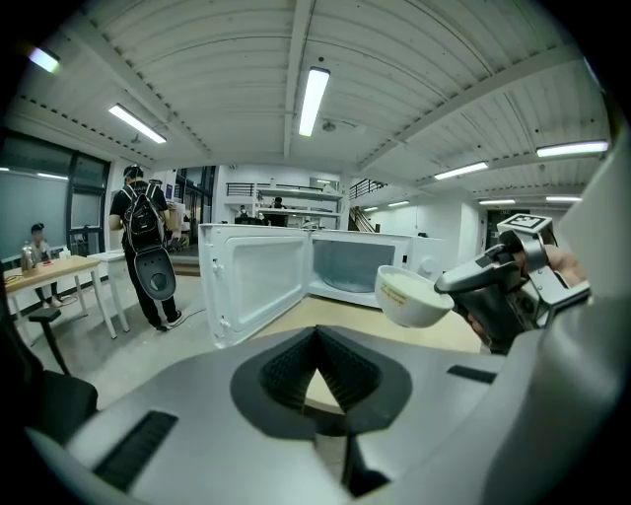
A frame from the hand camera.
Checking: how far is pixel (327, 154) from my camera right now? 323.7 cm
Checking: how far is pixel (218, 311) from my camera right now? 23.5 cm
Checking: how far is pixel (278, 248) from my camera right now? 39.0 cm
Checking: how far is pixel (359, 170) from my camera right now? 361.4 cm
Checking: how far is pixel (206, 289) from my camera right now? 23.3 cm
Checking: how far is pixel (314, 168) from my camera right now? 351.0 cm
